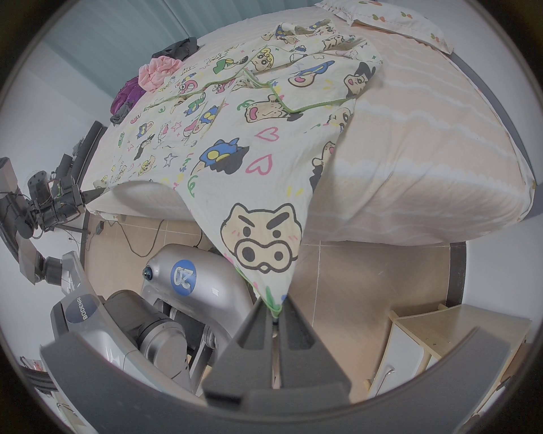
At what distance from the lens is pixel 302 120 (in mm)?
115

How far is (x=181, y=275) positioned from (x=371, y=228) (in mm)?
440

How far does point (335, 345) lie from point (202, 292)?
0.50 metres

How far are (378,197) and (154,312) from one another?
0.42 m

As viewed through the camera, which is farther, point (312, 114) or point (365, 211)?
point (365, 211)

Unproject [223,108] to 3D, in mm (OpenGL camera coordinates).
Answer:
(-60, 137, -154)

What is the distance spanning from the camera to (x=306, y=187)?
0.292 ft

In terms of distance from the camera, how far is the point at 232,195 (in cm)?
9.6

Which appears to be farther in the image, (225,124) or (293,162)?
(225,124)

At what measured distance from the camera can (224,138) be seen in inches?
5.08

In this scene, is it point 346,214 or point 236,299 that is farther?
point 236,299

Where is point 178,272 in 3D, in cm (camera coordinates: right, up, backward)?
(-25.1, -15.0, -34.0)

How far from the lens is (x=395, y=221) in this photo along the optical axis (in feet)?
0.59

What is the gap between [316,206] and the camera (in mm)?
171

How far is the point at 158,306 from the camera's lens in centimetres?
36.6

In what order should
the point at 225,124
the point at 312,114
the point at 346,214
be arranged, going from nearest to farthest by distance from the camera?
the point at 312,114, the point at 225,124, the point at 346,214

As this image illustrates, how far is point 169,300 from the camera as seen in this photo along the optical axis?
33.4cm

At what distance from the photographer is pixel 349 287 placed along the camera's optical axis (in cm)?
44.9

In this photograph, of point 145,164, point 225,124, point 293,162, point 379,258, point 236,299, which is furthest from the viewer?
point 379,258

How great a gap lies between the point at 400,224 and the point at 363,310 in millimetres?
408

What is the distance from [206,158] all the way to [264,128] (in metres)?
0.06

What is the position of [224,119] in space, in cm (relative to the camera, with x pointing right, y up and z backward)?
(-5.4, 11.3, -14.5)
